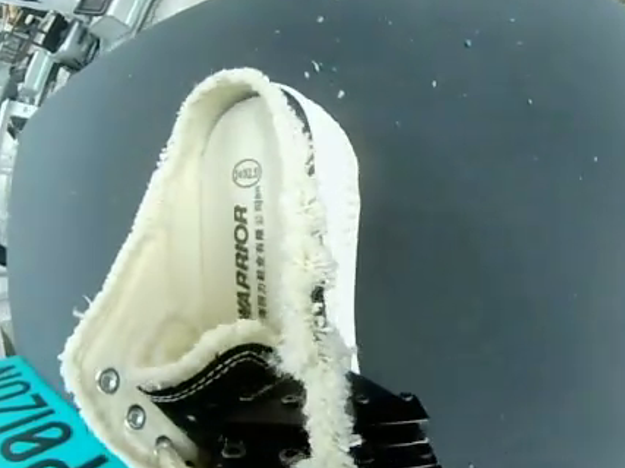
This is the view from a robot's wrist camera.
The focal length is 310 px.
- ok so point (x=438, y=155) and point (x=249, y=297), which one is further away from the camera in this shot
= point (x=438, y=155)
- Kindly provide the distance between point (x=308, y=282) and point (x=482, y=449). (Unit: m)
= 0.139
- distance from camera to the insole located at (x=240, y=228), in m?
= 0.116
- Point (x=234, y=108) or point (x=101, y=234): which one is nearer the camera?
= point (x=234, y=108)
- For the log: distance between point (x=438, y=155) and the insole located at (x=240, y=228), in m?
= 0.096
